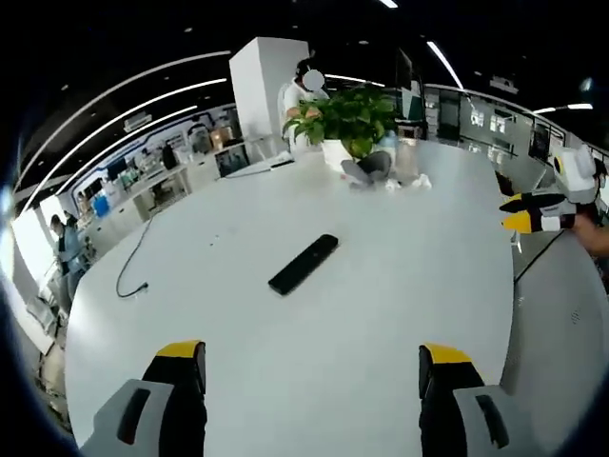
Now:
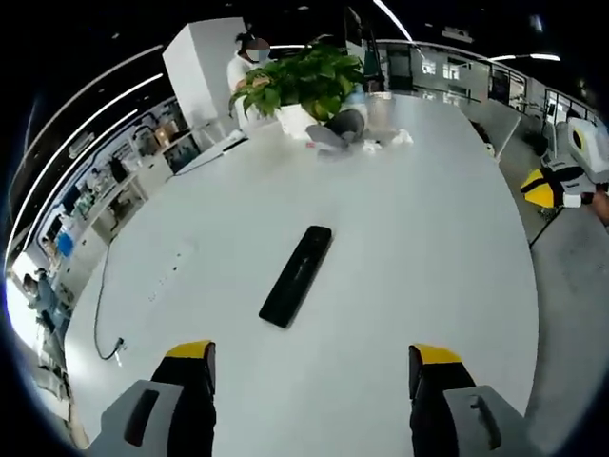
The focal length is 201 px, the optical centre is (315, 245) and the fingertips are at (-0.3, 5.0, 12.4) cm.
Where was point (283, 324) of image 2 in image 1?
[284, 291]
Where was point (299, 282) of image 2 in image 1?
[305, 266]
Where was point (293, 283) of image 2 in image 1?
[300, 266]
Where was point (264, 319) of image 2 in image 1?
[271, 285]
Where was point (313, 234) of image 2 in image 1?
[325, 239]
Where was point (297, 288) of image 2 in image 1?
[302, 270]
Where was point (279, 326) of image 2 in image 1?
[280, 292]
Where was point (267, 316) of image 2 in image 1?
[275, 283]
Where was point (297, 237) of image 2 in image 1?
[313, 240]
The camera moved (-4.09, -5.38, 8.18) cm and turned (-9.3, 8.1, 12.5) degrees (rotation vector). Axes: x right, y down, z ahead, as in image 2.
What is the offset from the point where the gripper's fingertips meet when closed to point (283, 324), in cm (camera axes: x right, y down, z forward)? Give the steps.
Same point in image 1: (284, 291)
Lens distortion: small
Without the rotation = (284, 291) rotated by (9.3, -8.1, -12.5) degrees = (263, 267)
Shift in y = 267 - 324 = -57 px
Pixels from centre = 267 - 245 = 22 px
Depth = (focal length * move down - pixels from centre * move ahead) / shift = (201 * (-5.38) - 22 * 8.18) / (-57) = (-1081.38 - 179.96) / (-57) = -1261.34 / (-57) = 22.1 cm
Right of the camera: about -3.8 cm
Down from the camera: about 9.2 cm
From the fingertips = (right, down, depth) - fingertips = (-3.8, 9.2, 22.1) - (-0.3, 5.0, 12.4) = (-3.5, 4.2, 9.7) cm
Between the fingers? no
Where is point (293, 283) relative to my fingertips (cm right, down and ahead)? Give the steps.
Same point in image 1: (300, 266)
Lens distortion: small
Without the rotation = (300, 266) rotated by (9.3, -8.1, -12.5) degrees = (273, 240)
Shift in y = 240 - 283 = -43 px
Pixels from centre = 240 - 245 = -5 px
Depth = (focal length * move down - pixels from centre * move ahead) / shift = (201 * (-5.38) - (-5) * 8.18) / (-43) = (-1081.38 - (-40.9)) / (-43) = -1040.48 / (-43) = 24.2 cm
Right of the camera = (x - centre x) * depth / focal length = (293 - 315) * 24.2 / 201 = -2.6 cm
Down from the camera = (y - centre y) * depth / focal length = (283 - 245) * 24.2 / 201 = 4.6 cm
From the fingertips = (right, down, depth) - fingertips = (-2.6, 4.6, 24.2) - (-0.3, 5.0, 12.4) = (-2.3, -0.4, 11.8) cm
Between the fingers? no
